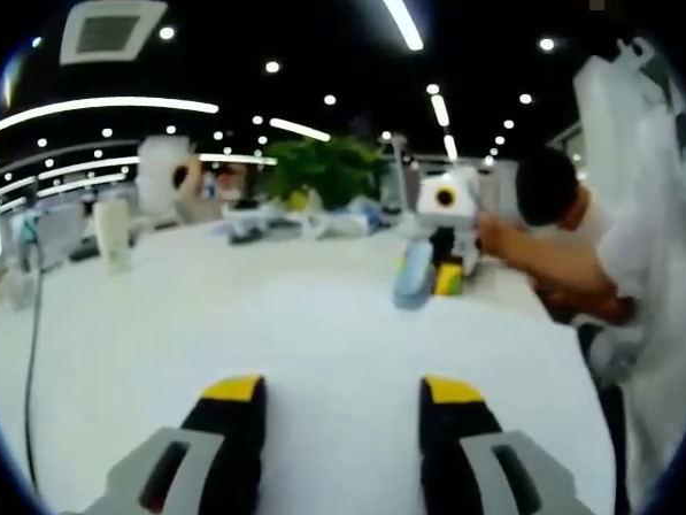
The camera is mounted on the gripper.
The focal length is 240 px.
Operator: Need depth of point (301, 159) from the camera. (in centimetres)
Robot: 55.9
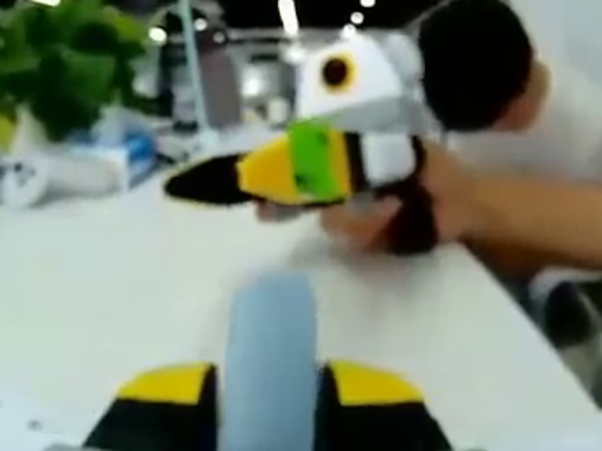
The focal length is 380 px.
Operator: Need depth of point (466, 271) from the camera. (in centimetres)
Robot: 23.3
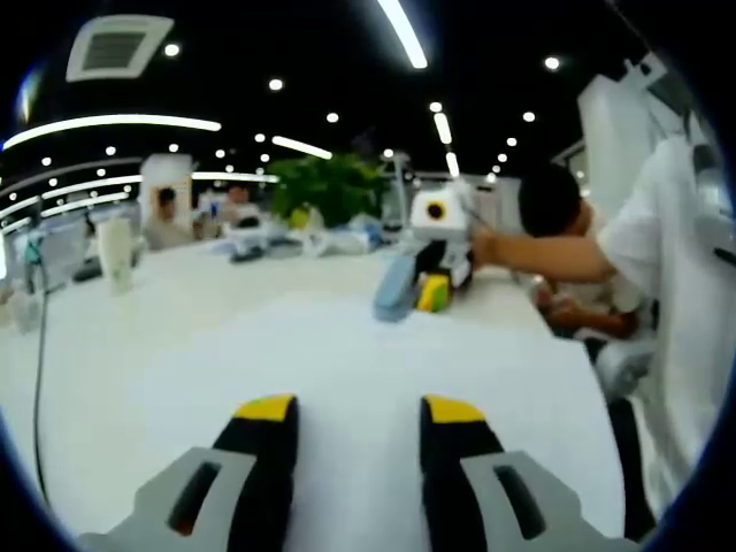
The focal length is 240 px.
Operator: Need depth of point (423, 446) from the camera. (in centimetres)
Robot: 8.1
